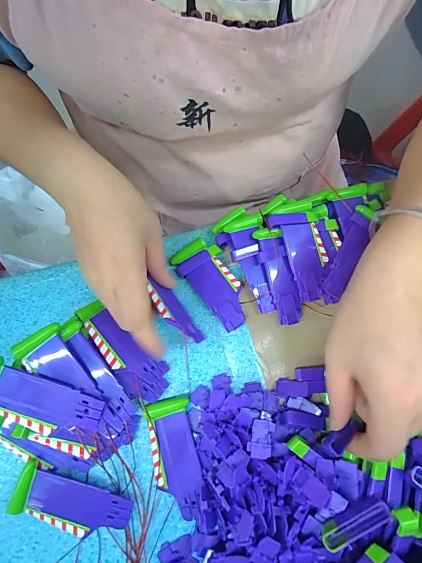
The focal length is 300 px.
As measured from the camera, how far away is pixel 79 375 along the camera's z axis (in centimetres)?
24.0

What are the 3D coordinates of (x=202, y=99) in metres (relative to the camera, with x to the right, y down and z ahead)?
(-0.007, -0.136, 0.227)

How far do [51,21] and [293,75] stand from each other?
158 millimetres

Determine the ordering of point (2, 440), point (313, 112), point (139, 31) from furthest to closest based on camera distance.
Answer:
1. point (313, 112)
2. point (2, 440)
3. point (139, 31)

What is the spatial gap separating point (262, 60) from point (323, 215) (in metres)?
0.142

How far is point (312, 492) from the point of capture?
0.207 metres

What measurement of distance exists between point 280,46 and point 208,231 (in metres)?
0.160

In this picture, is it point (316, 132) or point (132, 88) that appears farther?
point (316, 132)

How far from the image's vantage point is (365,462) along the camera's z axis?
0.701 feet

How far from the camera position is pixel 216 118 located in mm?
247

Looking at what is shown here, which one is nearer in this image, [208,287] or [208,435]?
[208,435]

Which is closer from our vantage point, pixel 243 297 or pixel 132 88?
pixel 132 88

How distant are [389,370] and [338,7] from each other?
0.699ft

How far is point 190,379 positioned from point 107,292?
0.359ft

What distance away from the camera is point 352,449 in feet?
0.697

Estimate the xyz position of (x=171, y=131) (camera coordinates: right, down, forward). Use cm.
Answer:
(-3.4, -12.8, 25.8)

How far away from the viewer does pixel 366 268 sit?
0.207 m

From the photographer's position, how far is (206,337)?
0.911 ft

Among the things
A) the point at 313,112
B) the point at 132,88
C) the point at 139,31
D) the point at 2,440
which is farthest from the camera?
the point at 313,112

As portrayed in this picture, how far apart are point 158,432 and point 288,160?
0.949 ft

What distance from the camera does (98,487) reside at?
23.8 cm

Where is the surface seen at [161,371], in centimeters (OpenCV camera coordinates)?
(-4.3, 7.8, 26.3)

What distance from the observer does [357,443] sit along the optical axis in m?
0.208
